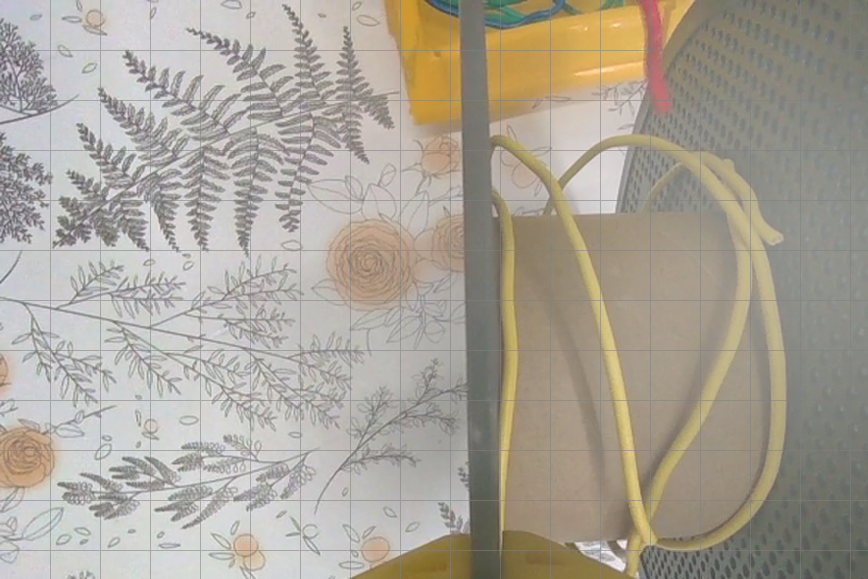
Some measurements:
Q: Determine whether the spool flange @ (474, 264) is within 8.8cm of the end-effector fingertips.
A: Yep
